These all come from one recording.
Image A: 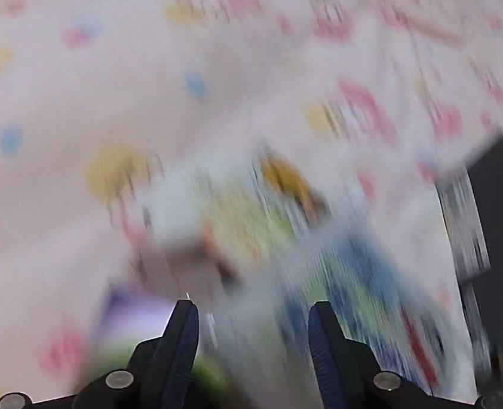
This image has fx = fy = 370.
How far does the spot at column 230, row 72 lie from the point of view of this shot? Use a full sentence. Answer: The estimated depth of the spot at column 230, row 72 from the camera is 304 millimetres.
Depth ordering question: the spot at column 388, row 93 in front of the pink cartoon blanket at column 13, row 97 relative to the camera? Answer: No
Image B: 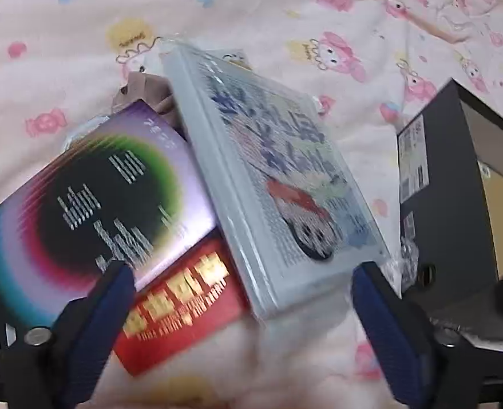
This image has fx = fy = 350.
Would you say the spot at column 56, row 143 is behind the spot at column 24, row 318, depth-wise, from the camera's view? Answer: Yes
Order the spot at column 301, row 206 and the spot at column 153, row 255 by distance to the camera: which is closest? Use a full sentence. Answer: Of the spot at column 301, row 206 and the spot at column 153, row 255, the lower depth value goes to the spot at column 153, row 255.
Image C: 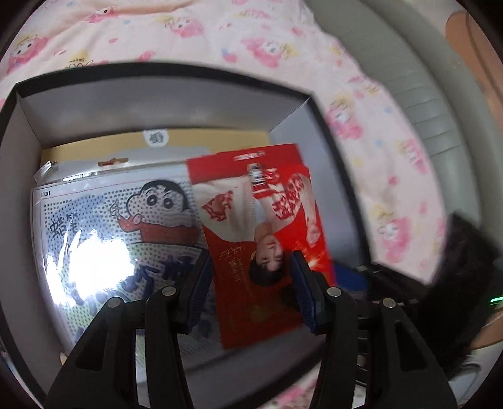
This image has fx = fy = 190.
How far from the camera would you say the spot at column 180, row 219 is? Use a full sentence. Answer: Seen from the camera, the spot at column 180, row 219 lies at a depth of 144 millimetres.
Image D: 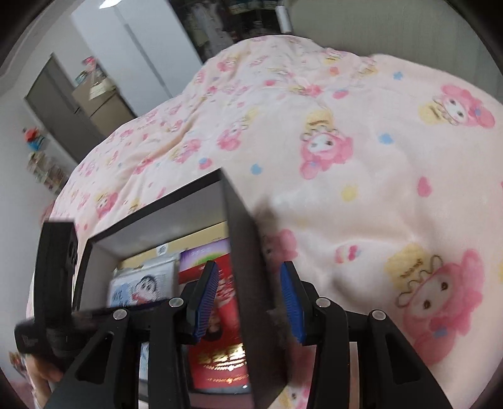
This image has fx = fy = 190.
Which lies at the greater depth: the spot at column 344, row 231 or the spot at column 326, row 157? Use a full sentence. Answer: When the spot at column 344, row 231 and the spot at column 326, row 157 are compared by camera distance, the farther is the spot at column 326, row 157.
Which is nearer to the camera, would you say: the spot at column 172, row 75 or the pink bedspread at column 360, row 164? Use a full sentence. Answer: Of the spot at column 172, row 75 and the pink bedspread at column 360, row 164, the one in front from the camera's view is the pink bedspread at column 360, row 164.
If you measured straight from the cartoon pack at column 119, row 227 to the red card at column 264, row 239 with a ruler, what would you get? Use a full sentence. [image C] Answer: The cartoon pack at column 119, row 227 and the red card at column 264, row 239 sit about 106 millimetres from each other.
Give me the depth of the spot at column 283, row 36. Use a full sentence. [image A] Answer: Measured from the camera, the spot at column 283, row 36 is 354 millimetres away.
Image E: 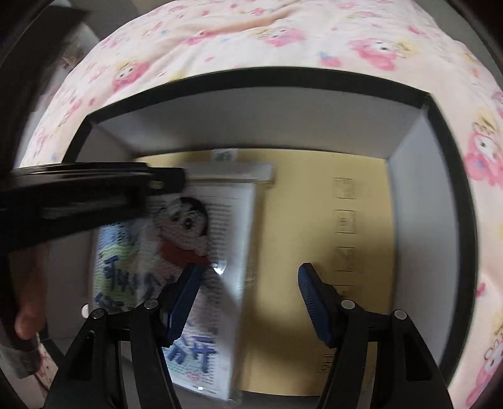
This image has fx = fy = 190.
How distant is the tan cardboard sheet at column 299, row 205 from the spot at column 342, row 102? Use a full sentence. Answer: The distance of the spot at column 342, row 102 from the tan cardboard sheet at column 299, row 205 is about 85 millimetres.
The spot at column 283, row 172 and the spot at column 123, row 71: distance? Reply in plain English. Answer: Straight-line distance, the spot at column 283, row 172 to the spot at column 123, row 71: 414 millimetres.
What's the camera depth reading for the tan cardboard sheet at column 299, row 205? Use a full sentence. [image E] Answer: The tan cardboard sheet at column 299, row 205 lies at roughly 148 millimetres from the camera.
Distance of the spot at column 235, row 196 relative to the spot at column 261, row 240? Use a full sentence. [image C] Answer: The distance from the spot at column 261, row 240 to the spot at column 235, row 196 is 33 millimetres.
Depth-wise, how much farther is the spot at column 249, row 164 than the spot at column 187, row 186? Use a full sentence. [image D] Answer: The range offset of the spot at column 249, row 164 beyond the spot at column 187, row 186 is 70 millimetres.
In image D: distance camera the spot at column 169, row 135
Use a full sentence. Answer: The spot at column 169, row 135 is at a depth of 574 millimetres.
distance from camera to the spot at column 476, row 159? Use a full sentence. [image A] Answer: The distance between the lens and the spot at column 476, row 159 is 316 millimetres.
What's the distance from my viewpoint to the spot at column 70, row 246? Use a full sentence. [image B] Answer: The spot at column 70, row 246 sits 179 millimetres from the camera.
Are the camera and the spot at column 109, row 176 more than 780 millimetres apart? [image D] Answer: No
